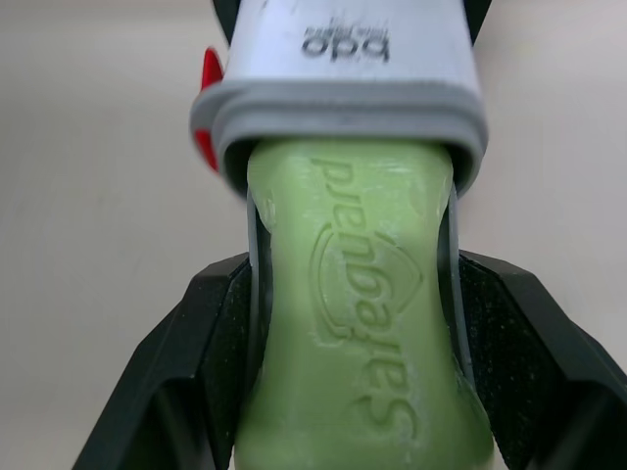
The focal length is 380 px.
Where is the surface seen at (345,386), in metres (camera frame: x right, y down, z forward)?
(0.005, 0.026, 0.067)

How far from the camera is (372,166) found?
0.077 metres

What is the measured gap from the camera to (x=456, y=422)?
0.222ft

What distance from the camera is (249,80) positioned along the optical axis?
0.271 ft

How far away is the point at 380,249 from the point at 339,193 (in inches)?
0.53

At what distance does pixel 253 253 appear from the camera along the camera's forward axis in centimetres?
8.6

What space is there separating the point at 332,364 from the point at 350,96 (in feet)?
0.178

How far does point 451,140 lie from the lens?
3.21 inches

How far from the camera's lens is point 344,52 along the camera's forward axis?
83 mm

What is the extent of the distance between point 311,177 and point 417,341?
3.7cm

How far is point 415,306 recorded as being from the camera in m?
0.072

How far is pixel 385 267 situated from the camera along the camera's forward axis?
0.073 meters

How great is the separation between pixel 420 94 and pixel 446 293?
1.67 inches

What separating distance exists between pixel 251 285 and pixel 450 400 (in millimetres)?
45

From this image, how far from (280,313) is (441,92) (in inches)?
2.21

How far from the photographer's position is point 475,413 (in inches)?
2.79

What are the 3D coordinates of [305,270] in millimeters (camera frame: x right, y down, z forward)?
(-2, 7, 74)

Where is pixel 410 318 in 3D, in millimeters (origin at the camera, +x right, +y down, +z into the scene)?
(18, 15, 71)
